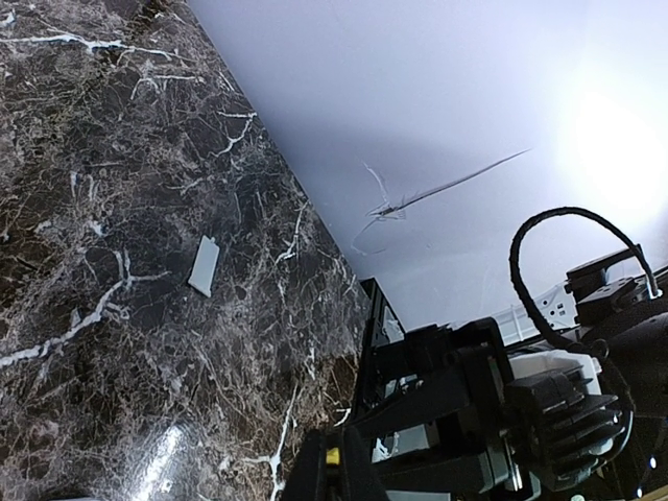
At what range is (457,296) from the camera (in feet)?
2.46

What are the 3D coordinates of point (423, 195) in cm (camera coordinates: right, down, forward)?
(18.6, -10.7, 65.9)

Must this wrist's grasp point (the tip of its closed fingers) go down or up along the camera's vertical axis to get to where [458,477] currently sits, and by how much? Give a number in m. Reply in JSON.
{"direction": "down", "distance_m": 0.047}

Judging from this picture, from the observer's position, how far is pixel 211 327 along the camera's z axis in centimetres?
31.3

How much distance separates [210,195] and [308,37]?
372mm

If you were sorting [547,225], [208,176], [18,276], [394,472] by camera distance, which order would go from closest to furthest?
[394,472] < [18,276] < [208,176] < [547,225]

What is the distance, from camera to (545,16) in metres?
0.44

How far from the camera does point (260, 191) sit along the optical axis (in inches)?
18.97

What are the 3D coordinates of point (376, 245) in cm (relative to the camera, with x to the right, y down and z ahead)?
(10.5, -1.2, 73.1)

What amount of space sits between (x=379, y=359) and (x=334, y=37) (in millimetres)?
556

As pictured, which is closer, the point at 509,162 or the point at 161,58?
the point at 161,58

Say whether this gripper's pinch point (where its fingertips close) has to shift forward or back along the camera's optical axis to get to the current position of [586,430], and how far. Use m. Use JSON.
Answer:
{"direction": "back", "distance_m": 0.021}

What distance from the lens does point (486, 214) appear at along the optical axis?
25.48 inches

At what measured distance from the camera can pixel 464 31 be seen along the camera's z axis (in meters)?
0.49

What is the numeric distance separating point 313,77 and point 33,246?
537mm

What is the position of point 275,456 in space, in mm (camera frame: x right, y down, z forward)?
(-49, 201, 310)

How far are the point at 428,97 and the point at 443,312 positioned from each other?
46.6 centimetres

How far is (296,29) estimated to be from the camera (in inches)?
21.65

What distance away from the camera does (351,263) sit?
761mm

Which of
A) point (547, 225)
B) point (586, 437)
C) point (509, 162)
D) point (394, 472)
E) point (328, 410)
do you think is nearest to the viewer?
point (586, 437)

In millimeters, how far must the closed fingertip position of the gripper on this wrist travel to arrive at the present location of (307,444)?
15

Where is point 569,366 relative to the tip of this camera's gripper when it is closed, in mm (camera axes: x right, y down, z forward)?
(75, -18, -1)

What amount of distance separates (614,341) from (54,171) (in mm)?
385

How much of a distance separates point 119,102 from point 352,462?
1.197ft

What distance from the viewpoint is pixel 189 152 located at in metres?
0.37

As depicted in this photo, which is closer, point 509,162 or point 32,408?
point 32,408

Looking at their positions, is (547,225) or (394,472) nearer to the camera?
(394,472)
